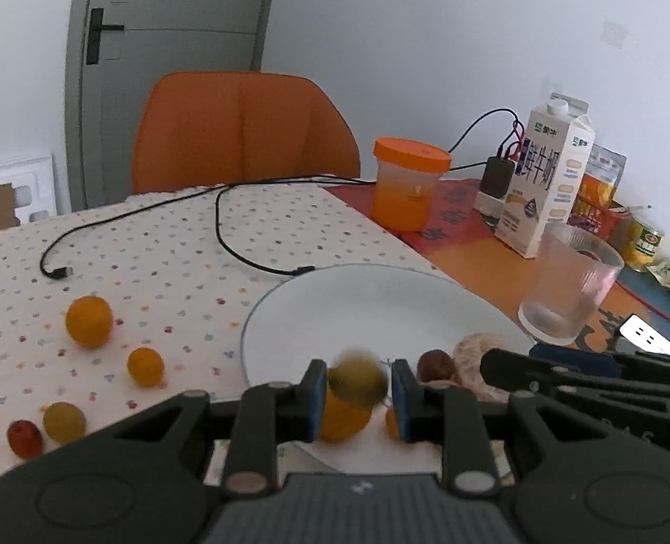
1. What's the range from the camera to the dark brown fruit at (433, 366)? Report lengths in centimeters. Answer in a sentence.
From the viewpoint of this photo, the dark brown fruit at (433, 366) is 25.0 centimeters away.
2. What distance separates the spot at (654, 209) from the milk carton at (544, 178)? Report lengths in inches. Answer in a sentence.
The vector from the spot at (654, 209) to the milk carton at (544, 178) has a length of 14.4 inches.
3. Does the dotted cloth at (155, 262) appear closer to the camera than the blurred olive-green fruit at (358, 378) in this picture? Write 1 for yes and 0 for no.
0
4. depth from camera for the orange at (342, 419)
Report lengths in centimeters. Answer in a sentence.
Measured from the camera, the orange at (342, 419) is 19.7 centimeters away.
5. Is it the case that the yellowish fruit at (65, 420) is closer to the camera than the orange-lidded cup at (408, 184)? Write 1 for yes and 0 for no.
1
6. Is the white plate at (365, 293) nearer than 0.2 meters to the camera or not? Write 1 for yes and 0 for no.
0
